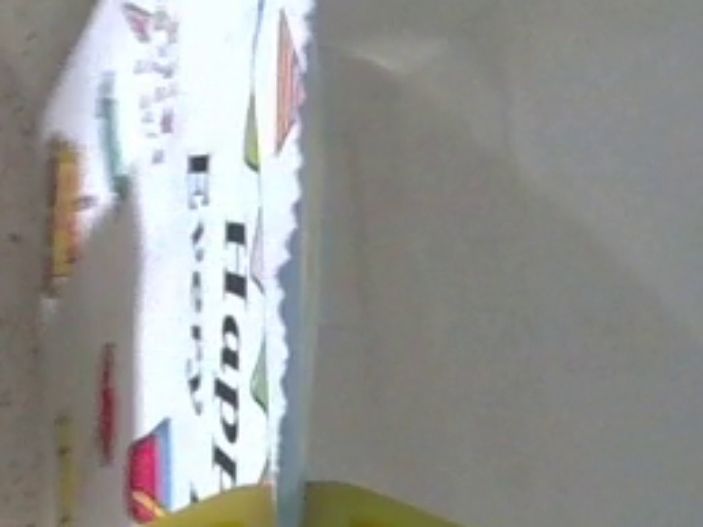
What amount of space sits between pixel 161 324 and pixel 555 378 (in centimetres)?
13.0

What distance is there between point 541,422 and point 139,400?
119 mm

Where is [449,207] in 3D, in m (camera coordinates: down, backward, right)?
(-0.016, -0.295, 0.026)

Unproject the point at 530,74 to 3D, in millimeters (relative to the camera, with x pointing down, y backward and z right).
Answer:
(-52, -294, 49)

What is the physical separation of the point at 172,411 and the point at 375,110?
13.5 cm

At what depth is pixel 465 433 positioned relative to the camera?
28.2cm

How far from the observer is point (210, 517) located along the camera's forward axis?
8.4cm

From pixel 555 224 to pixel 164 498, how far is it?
0.15 metres

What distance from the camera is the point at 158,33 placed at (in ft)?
0.66

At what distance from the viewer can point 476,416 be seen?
284 millimetres

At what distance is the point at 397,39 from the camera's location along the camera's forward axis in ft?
0.95

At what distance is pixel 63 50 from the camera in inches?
14.47

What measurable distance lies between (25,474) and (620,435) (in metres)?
0.18

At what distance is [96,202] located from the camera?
0.26 meters

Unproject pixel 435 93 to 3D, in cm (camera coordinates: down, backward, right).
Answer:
(-4.8, -29.8, 2.3)

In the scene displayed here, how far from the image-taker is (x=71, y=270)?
289 millimetres

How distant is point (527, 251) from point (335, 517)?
8.52 inches

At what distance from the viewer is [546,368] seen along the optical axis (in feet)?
0.95
